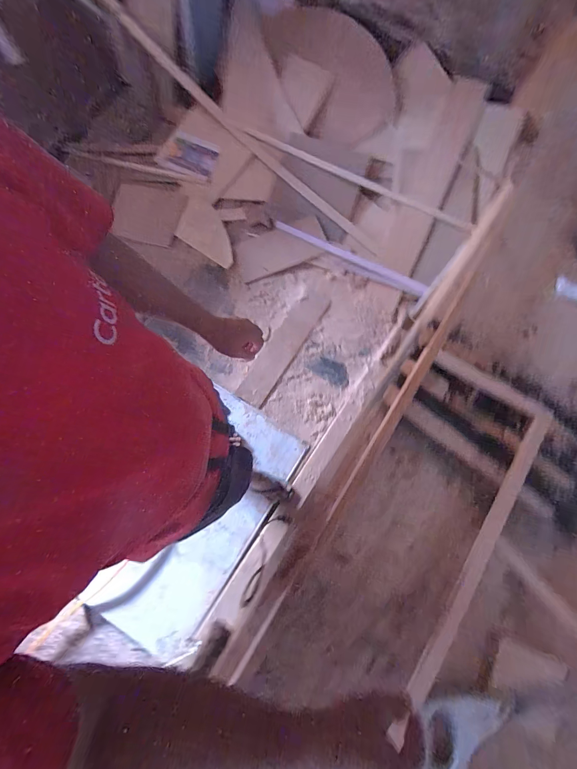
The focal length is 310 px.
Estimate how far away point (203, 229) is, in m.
1.611
